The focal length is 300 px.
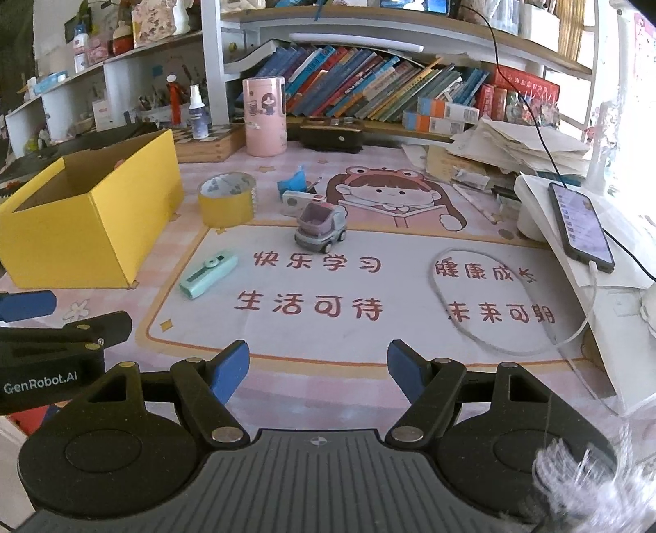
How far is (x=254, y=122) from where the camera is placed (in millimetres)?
532

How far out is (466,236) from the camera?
36.5cm

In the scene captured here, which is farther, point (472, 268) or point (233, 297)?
point (472, 268)

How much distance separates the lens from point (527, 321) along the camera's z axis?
0.253m

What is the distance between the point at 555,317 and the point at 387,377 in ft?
0.684

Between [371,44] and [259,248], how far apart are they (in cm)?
55.8

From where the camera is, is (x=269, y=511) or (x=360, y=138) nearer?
(x=269, y=511)

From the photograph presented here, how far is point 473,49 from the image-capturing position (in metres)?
0.572

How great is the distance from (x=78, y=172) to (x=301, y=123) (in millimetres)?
452

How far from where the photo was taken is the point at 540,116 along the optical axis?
21.01 inches

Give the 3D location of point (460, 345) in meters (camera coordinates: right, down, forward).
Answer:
(0.124, 0.063, 0.238)

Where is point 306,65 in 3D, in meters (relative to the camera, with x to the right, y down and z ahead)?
(-0.023, -0.492, 0.611)

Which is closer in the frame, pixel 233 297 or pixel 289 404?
pixel 289 404

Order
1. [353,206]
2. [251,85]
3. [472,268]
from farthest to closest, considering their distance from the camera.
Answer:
[251,85] → [353,206] → [472,268]

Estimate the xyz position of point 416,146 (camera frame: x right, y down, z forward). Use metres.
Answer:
(0.226, -0.285, 0.627)

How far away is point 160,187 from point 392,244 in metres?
0.307

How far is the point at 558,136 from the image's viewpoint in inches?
17.45

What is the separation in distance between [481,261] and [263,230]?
26.6 cm

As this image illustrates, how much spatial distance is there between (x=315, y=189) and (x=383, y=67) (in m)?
0.405

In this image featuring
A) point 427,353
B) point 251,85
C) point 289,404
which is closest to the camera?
point 289,404

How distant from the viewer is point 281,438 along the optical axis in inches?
2.18

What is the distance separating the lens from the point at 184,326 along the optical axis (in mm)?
255

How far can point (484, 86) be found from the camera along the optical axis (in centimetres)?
56.0
